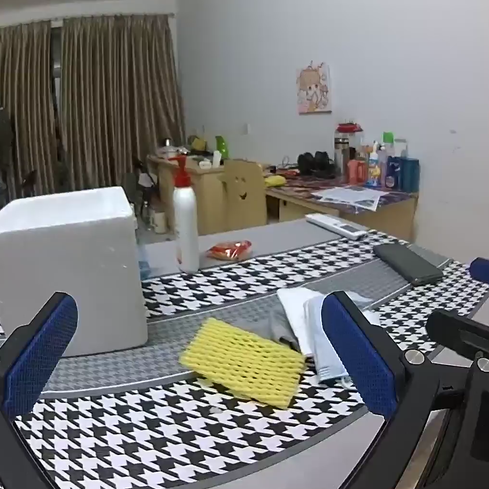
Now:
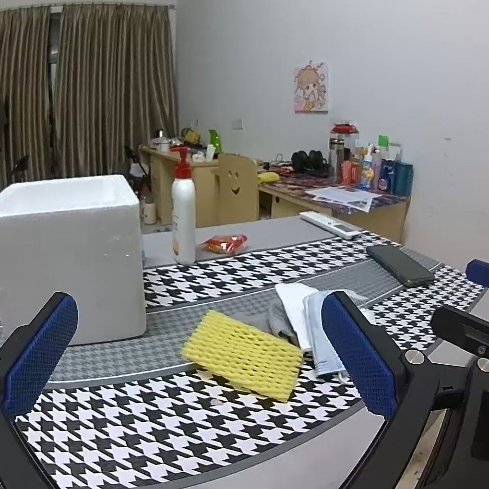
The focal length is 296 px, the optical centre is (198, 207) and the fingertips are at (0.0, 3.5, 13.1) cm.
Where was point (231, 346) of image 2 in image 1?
[230, 354]
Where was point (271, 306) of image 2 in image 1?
[273, 312]
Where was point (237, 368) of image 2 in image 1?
[237, 376]
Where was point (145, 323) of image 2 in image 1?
[146, 332]
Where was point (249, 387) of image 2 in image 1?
[249, 394]
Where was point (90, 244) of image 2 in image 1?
[88, 257]
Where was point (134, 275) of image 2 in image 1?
[132, 285]
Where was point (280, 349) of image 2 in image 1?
[281, 355]
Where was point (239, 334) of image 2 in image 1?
[239, 342]
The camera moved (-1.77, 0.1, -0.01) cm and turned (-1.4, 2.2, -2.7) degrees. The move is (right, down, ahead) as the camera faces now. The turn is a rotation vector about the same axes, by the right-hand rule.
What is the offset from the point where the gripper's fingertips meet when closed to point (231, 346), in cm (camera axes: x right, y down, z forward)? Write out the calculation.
Match in image 1: (230, 354)
Lens distortion: too large to triangulate
Estimated depth ≈ 26.9 cm
Right of the camera ≈ 3.3 cm
Down from the camera ≈ 13.7 cm
Offset = (right, down, depth) - fingertips = (3.3, 13.7, 26.9) - (0.0, 3.5, 13.1) = (3.3, 10.2, 13.8) cm
Between the fingers? no
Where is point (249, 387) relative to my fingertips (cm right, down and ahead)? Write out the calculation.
Match in image 1: (249, 394)
Lens distortion: too large to triangulate
Estimated depth ≈ 23.1 cm
Right of the camera ≈ 4.7 cm
Down from the camera ≈ 16.3 cm
Offset = (right, down, depth) - fingertips = (4.7, 16.3, 23.1) - (0.0, 3.5, 13.1) = (4.7, 12.8, 10.0) cm
Between the fingers? no
